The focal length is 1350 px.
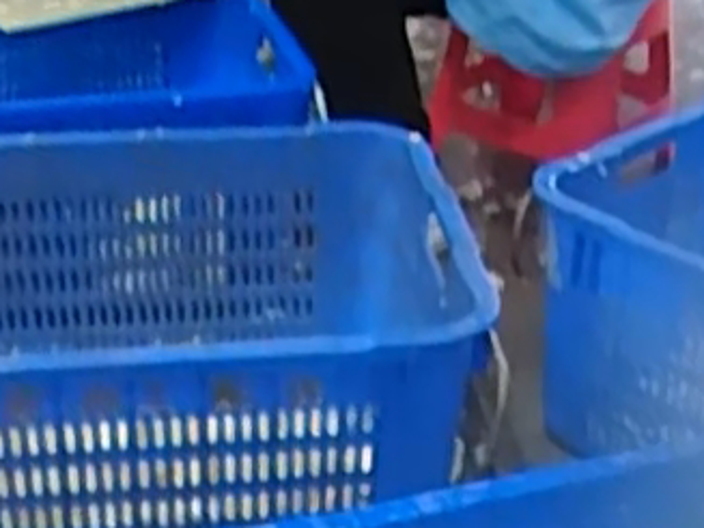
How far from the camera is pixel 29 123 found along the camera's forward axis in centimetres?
143.8

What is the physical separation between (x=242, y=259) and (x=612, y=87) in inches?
37.59

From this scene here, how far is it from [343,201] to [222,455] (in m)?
0.420

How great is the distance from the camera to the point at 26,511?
1.123 metres

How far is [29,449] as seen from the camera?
3.522 feet

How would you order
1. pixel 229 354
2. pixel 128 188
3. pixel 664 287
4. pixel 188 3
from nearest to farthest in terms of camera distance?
1. pixel 229 354
2. pixel 664 287
3. pixel 128 188
4. pixel 188 3

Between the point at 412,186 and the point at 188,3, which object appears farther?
the point at 188,3

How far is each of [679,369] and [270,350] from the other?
49.7 cm

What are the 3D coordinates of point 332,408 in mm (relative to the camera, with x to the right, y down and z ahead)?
(-16, 116, 1091)

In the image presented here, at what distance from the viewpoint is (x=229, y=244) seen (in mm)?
1480

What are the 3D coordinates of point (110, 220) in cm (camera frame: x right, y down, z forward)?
(-26.5, -4.7, 147.2)

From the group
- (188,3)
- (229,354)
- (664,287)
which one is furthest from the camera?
(188,3)

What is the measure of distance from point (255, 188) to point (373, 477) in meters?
0.415

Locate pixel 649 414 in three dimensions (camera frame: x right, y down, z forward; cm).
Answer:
(30.6, 15.5, 140.5)

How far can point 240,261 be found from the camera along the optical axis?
4.898ft

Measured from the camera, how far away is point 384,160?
1.428m

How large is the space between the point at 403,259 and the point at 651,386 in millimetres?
292

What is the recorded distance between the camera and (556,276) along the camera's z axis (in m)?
1.362

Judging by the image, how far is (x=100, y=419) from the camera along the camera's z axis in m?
1.081

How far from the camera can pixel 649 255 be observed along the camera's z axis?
1.310 metres

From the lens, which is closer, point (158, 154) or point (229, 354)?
point (229, 354)

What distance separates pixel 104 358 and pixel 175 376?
0.058 metres

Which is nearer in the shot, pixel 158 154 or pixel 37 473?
pixel 37 473
